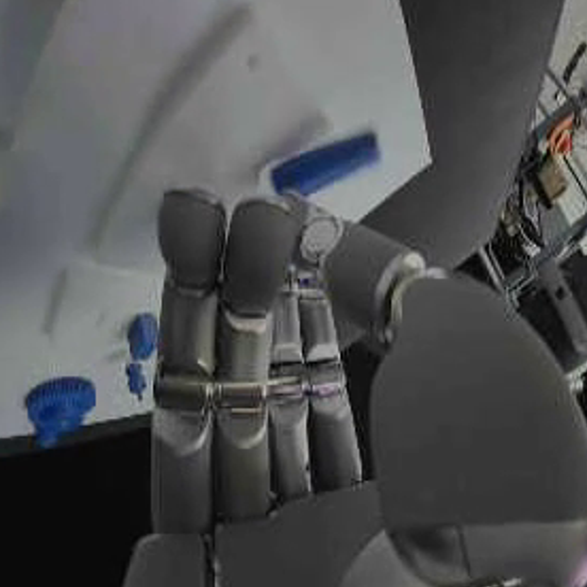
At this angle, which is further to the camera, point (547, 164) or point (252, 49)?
point (547, 164)

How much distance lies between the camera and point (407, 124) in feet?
0.494

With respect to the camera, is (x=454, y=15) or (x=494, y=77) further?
(x=494, y=77)

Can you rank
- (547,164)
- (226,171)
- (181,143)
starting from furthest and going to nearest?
(547,164) → (226,171) → (181,143)

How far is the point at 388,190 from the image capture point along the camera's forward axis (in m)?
0.204

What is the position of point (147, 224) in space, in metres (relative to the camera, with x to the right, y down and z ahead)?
(-0.069, -0.026, 0.127)

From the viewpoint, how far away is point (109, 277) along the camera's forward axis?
0.141 meters

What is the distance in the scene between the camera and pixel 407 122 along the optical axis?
14.9cm

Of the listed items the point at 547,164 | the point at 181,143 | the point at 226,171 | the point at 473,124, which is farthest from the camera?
the point at 547,164

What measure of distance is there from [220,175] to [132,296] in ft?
0.274

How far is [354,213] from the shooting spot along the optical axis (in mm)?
212

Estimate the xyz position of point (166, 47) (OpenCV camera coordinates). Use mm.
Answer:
(-44, -63, 78)

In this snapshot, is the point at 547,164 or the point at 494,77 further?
the point at 547,164

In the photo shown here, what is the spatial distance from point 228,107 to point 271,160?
3.5cm

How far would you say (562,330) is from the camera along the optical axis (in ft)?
2.557

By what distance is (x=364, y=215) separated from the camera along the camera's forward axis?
0.223 m

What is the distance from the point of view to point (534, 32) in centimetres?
11.4

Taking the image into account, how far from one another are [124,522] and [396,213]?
74.9cm

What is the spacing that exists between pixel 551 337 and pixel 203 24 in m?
1.307

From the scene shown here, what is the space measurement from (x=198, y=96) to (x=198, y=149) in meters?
0.020

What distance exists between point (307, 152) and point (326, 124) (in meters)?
0.014

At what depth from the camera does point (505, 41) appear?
0.118 metres

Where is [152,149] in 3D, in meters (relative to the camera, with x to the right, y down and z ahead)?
(-0.056, -0.044, 0.101)
